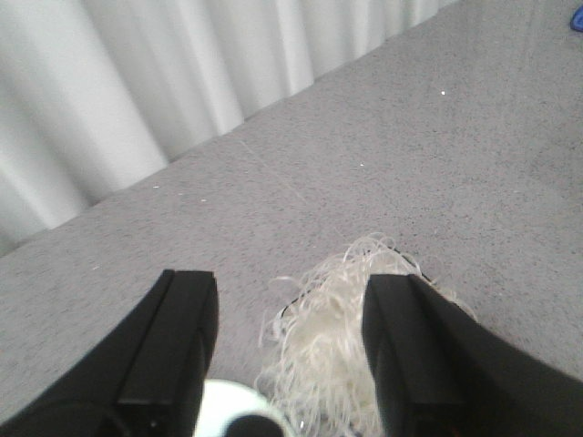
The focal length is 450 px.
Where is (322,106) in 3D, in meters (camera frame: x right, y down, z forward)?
(0.044, -0.137, 0.668)

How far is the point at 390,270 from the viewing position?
1.371 ft

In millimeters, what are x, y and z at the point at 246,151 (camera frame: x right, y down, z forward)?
(-64, -66, 627)

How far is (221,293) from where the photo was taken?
473 millimetres

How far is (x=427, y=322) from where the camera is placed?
0.308 ft

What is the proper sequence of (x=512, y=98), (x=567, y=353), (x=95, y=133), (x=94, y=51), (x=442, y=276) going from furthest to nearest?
(x=512, y=98) > (x=95, y=133) > (x=94, y=51) > (x=442, y=276) > (x=567, y=353)

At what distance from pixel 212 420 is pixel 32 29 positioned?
414 mm

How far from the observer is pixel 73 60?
48.8 centimetres

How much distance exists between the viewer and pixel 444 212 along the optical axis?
499mm

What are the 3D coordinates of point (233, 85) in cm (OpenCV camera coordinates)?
(-8.3, -16.0, 63.4)

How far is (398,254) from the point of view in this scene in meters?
0.426

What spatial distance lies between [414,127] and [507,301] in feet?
0.883

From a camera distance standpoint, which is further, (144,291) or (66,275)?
(66,275)

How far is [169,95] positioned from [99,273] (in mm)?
246

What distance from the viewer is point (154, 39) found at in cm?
54.4

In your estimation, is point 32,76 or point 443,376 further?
point 32,76

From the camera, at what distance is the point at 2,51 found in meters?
0.457

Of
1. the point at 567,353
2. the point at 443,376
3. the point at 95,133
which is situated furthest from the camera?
the point at 95,133

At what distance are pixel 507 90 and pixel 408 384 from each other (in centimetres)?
63.8

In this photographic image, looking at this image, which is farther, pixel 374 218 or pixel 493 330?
pixel 374 218

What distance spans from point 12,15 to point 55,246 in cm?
26.9

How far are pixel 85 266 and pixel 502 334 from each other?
0.452 meters

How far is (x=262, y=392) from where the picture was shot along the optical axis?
39.2cm
